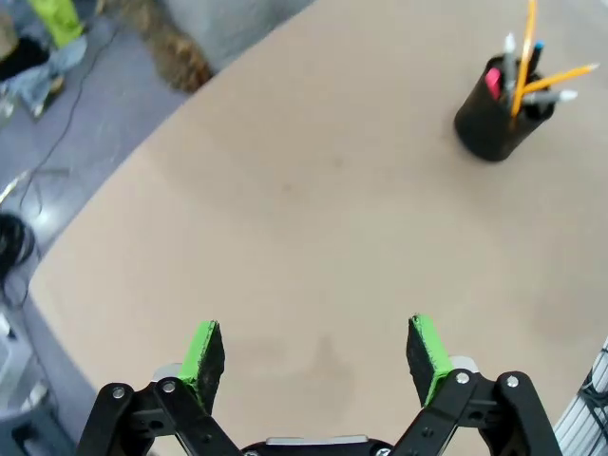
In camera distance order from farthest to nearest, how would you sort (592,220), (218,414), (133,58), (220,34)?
1. (133,58)
2. (220,34)
3. (592,220)
4. (218,414)

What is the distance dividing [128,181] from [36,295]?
0.193 metres

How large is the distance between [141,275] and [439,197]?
32.7cm

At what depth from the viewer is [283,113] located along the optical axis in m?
0.373

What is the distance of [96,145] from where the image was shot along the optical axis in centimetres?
136.5

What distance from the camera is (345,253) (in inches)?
13.16

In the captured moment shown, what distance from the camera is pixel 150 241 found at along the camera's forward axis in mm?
344

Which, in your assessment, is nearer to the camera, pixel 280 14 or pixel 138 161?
pixel 138 161

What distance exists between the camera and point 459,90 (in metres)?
0.375

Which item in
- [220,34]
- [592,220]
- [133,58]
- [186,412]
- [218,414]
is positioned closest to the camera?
[186,412]

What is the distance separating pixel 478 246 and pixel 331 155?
18.5 cm

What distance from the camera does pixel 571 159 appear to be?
0.351m

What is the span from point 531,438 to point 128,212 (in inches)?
15.48

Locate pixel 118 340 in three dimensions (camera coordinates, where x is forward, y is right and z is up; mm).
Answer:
(322, -199, -116)

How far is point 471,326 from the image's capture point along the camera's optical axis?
0.313 m

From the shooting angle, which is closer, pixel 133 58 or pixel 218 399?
pixel 218 399

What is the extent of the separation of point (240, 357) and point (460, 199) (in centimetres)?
27.9

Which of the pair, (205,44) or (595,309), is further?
(205,44)

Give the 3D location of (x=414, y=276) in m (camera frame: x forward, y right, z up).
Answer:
(0.327, 0.110, -0.044)

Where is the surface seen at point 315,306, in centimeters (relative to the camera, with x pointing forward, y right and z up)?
(32.4, 1.2, -7.1)

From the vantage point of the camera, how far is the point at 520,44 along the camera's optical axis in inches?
15.70

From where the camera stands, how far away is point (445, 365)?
98 mm

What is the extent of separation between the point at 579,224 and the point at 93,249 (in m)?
0.584
